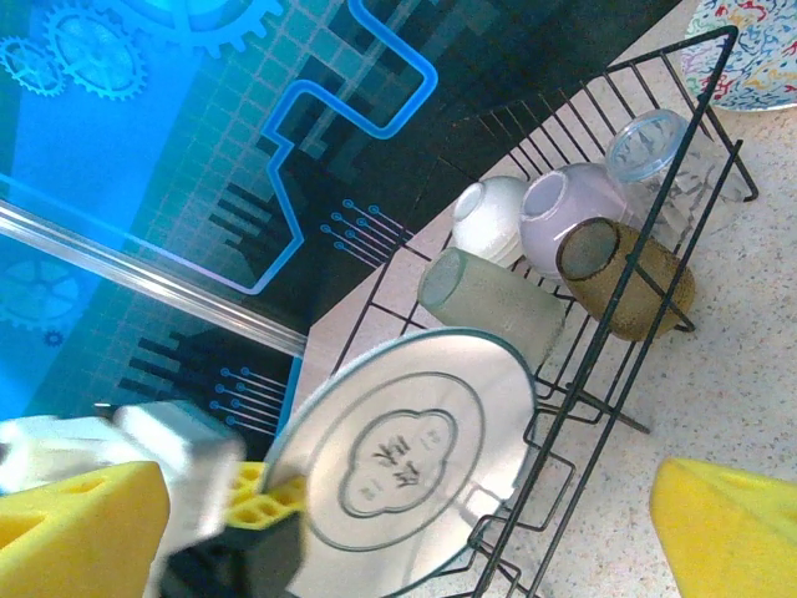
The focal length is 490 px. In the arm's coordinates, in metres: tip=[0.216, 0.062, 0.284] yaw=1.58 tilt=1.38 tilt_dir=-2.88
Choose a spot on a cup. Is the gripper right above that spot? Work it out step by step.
Cup: pixel (468, 292)
Going straight down, the gripper lands: right of the picture
Gap right in the picture ≈ -0.107 m
Gap up in the picture ≈ 0.241 m
Picture right, in the arm's axes = (cos(yaw), sin(yaw)) = (cos(1.58), sin(1.58)) = (-0.009, 1.000)
Picture up, in the arm's axes = (-sin(yaw), cos(yaw)) = (-1.000, -0.009)
Move = gap right · picture right + gap up · picture up = -0.107 · (-0.009, 1.000) + 0.241 · (-1.000, -0.009) = (-0.240, -0.109) m
Target = tip + move = (0.216, 0.062) + (-0.240, -0.109) = (-0.024, -0.047) m
Distance to move = √((-0.240)² + (-0.109)²) = 0.264 m
Lined up (within 0.02 m)? 0.264 ≥ 0.02, so no
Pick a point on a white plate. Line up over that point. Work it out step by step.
White plate: pixel (407, 447)
Going straight down, the gripper lands: right of the picture
Gap right in the picture ≈ -0.146 m
Gap up in the picture ≈ 0.112 m
Picture right, in the arm's axes = (cos(yaw), sin(yaw)) = (cos(1.58), sin(1.58)) = (-0.009, 1.000)
Picture up, in the arm's axes = (-sin(yaw), cos(yaw)) = (-1.000, -0.009)
Move = gap right · picture right + gap up · picture up = -0.146 · (-0.009, 1.000) + 0.112 · (-1.000, -0.009) = (-0.111, -0.147) m
Target = tip + move = (0.216, 0.062) + (-0.111, -0.147) = (0.105, -0.085) m
Distance to move = √((-0.111)² + (-0.147)²) = 0.184 m
Lined up before the move (within 0.02 m)? 0.184 ≥ 0.02, so no
